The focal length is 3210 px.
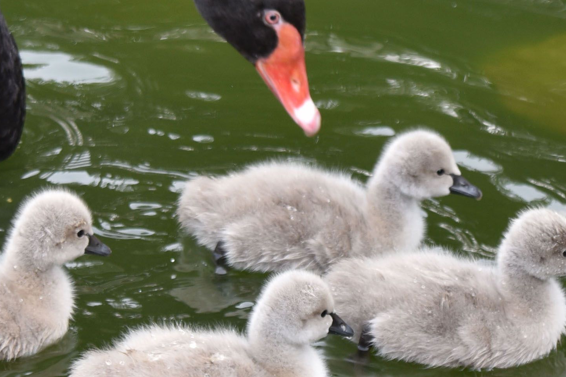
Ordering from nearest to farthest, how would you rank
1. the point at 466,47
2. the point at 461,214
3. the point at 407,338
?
the point at 407,338 → the point at 461,214 → the point at 466,47

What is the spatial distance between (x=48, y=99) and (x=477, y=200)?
197cm

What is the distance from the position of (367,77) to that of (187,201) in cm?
225

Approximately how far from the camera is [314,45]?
12190 mm

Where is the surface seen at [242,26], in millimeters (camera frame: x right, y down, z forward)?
(-128, -514, 10204)

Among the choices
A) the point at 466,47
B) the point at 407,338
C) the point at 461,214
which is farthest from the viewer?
the point at 466,47

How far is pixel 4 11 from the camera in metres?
12.7

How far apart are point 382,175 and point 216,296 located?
0.68 meters

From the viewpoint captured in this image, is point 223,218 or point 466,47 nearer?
point 223,218

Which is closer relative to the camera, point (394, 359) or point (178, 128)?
point (394, 359)

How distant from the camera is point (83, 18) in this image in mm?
12525

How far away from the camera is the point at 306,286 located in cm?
793

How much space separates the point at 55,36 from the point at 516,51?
1759 millimetres

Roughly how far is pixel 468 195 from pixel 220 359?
196 centimetres

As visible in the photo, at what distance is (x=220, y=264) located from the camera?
9537 mm

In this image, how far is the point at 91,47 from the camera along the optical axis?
39.8 feet

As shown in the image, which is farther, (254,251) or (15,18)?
(15,18)

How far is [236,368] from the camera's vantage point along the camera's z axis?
7.91 meters

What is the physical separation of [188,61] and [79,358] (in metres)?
3.54

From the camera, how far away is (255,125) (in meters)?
11.1

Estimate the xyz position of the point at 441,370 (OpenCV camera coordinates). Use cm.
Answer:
(43, 49, 871)

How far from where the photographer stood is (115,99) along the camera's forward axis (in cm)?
1143

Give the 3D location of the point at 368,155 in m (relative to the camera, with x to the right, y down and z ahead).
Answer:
(0.29, -0.11, 10.87)
